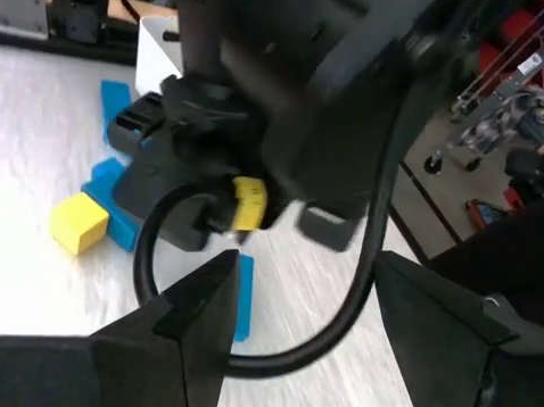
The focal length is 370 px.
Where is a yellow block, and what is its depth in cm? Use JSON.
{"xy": [81, 218], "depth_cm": 27.7}
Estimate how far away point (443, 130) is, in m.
2.895
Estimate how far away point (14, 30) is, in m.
0.383
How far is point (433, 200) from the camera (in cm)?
220.1
